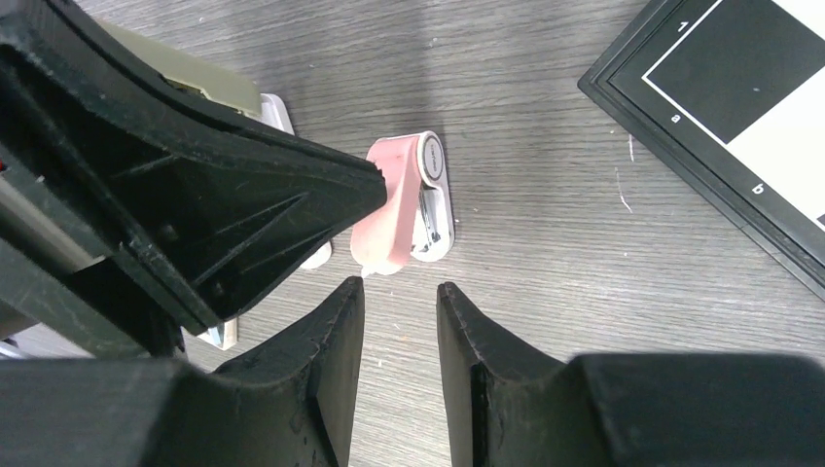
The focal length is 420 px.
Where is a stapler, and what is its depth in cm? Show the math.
Location: (408, 229)
Opposite edges: (389, 138), (406, 262)
Apparent size = √((406 − 389)² + (262 − 138)²) = 125 px
True size ≈ 5.8 cm
Distance from the camera = focal length × true size ÷ apparent size = 420 × 5.8 ÷ 125 = 19.5 cm
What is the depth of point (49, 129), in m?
0.08
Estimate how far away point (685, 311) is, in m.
0.18
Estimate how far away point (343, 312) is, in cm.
10.7
